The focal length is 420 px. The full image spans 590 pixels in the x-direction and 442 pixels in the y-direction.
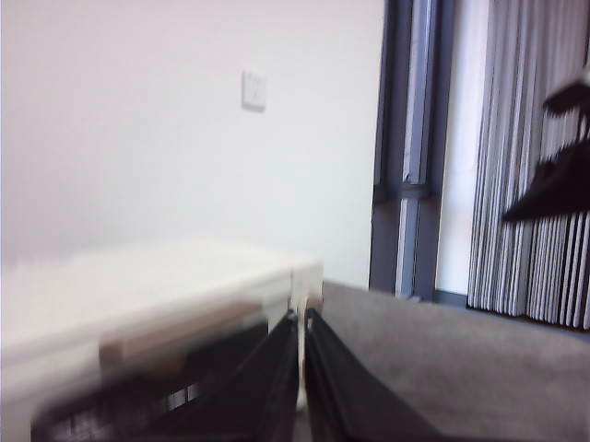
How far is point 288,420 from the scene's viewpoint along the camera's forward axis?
0.307 ft

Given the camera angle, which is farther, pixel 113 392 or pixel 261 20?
pixel 261 20

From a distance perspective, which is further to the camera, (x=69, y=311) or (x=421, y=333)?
(x=421, y=333)

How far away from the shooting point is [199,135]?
97.8 cm

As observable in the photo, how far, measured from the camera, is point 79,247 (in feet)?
2.545

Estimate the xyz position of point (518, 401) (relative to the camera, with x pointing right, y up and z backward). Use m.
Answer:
(0.307, -0.255, -0.596)

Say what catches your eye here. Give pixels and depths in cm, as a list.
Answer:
- oven [158, 295]: 33.0 cm

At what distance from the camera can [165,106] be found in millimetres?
890

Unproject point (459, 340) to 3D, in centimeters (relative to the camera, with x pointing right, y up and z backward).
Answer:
(29.9, -22.6, -79.9)

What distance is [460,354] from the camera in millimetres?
738

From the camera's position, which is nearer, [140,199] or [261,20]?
[140,199]

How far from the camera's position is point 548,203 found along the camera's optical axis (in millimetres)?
347

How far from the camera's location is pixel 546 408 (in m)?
0.578

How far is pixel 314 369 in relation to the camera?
0.089 metres

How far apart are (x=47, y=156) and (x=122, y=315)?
547mm

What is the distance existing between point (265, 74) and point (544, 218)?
36.96 inches

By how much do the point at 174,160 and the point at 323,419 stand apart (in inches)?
35.79

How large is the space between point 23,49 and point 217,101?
16.64 inches
